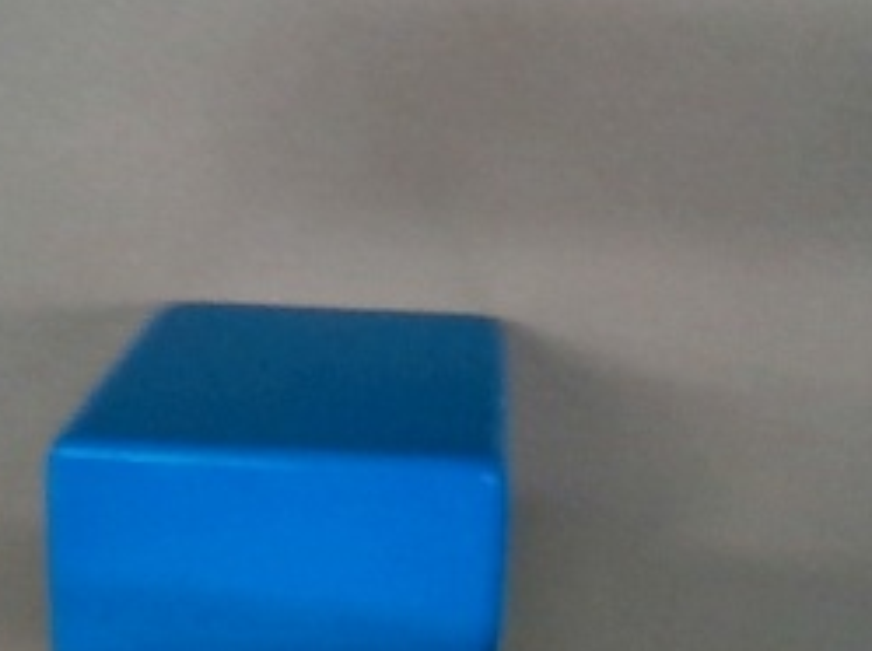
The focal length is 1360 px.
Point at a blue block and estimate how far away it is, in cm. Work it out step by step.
Location: (274, 491)
Endpoints: (49, 567), (500, 589)
Apparent size = sqrt((500 - 49)^2 + (589 - 567)^2) = 452 px
Physical size: about 4.8 cm
Distance = focal length * physical size / apparent size = 1360 * 4.8 / 452 = 14.4 cm
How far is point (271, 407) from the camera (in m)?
0.151
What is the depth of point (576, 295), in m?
0.182
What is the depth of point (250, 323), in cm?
17.8
